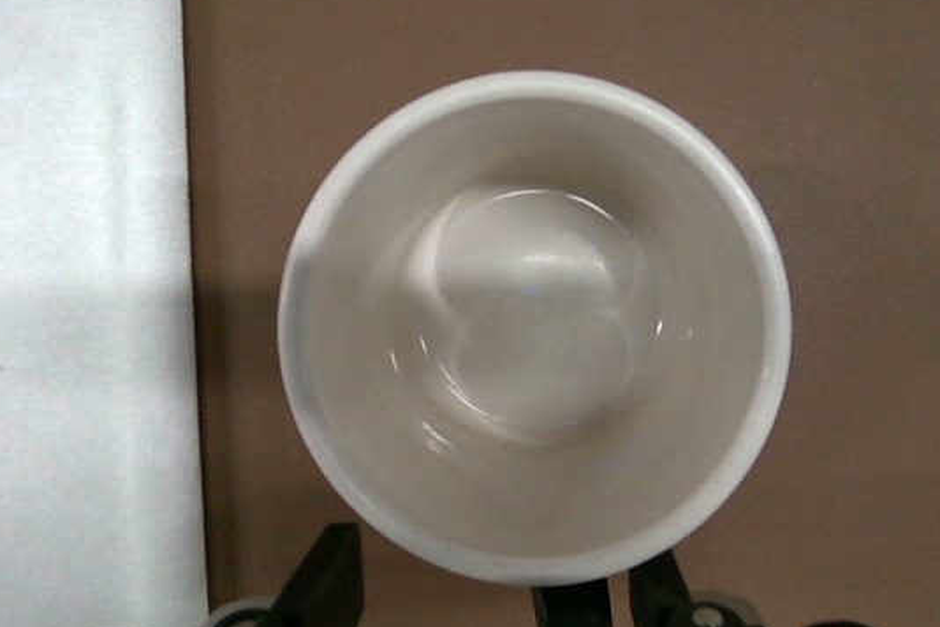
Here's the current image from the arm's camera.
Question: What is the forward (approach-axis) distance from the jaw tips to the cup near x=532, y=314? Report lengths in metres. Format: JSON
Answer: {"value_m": 0.051}

